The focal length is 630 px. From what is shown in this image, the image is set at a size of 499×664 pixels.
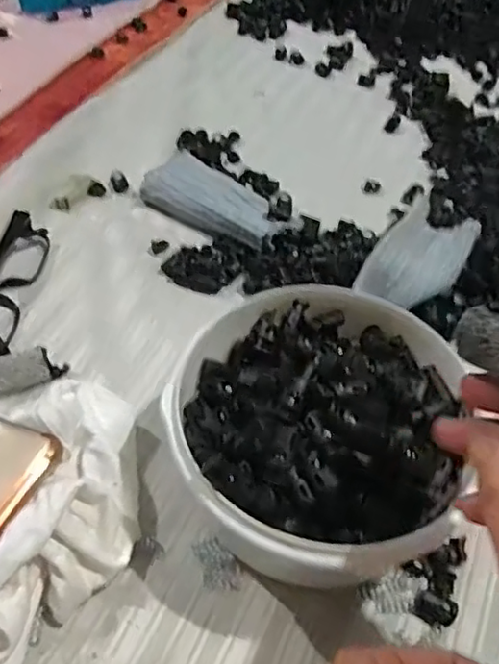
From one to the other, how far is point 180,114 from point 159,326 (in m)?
0.269

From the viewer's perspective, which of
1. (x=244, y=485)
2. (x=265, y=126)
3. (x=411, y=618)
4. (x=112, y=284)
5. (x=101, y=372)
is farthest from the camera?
(x=265, y=126)

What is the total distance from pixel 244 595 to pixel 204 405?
0.101 metres

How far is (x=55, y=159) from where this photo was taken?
541 millimetres

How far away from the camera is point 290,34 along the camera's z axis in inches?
29.39

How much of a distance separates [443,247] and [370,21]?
424 mm

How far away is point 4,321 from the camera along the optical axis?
428mm

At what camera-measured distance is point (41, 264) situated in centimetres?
47.5

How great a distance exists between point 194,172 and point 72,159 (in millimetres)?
116

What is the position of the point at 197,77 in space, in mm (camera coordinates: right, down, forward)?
(-56, -273, 671)

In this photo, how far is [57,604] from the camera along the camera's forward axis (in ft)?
1.012

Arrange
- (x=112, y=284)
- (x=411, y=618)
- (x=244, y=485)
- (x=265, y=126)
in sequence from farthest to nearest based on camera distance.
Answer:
(x=265, y=126), (x=112, y=284), (x=411, y=618), (x=244, y=485)

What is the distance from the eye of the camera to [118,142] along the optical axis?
56.9 cm

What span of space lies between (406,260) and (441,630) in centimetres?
23.1

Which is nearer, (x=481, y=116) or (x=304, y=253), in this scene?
(x=304, y=253)

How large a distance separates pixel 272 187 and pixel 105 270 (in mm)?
166

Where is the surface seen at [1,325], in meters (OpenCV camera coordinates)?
(-0.170, -0.005, 0.424)

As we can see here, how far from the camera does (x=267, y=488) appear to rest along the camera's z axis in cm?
28.4

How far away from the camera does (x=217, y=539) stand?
1.139 ft

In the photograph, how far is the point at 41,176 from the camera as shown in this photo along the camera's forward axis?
0.525m

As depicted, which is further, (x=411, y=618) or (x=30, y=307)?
(x=30, y=307)

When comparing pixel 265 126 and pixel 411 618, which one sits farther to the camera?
pixel 265 126

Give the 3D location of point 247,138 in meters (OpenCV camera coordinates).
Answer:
(-0.002, -0.185, 0.601)
